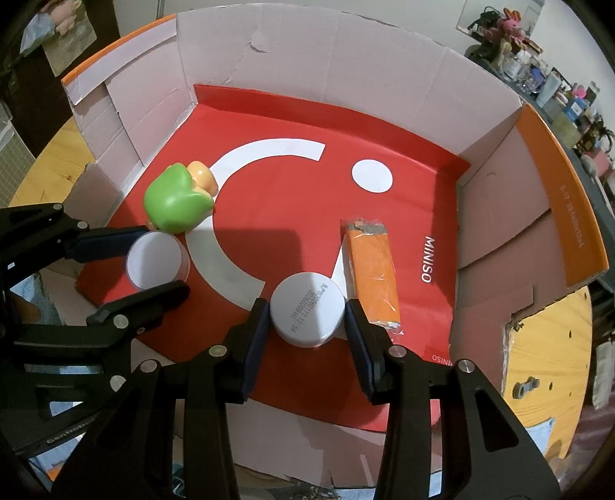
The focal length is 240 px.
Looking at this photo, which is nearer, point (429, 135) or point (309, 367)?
point (309, 367)

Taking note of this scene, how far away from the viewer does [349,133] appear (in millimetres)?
194

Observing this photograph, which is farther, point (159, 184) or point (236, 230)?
point (236, 230)

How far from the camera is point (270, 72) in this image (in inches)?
7.18

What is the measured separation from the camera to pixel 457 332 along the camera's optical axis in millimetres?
131

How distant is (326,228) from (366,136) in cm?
10.1

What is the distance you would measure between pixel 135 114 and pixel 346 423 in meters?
0.301

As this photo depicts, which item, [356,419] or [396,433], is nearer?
[396,433]

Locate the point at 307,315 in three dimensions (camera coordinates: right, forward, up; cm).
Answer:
(0.1, 10.8, -3.3)

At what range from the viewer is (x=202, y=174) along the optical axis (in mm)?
131

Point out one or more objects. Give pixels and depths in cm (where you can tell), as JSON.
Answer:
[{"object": "orange packet", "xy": [371, 269], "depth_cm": 13.1}, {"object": "wooden table", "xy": [546, 346]}, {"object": "open cardboard box", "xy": [346, 69], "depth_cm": 16.4}]

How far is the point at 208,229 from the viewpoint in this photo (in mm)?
151

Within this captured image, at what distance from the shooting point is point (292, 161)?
0.589ft

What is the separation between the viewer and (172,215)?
0.393ft

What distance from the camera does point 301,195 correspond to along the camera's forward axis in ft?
0.547

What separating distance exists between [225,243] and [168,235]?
39 millimetres

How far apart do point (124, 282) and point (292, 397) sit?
0.135 meters

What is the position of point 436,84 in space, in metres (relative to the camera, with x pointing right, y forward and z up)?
(0.109, 0.143, 0.135)
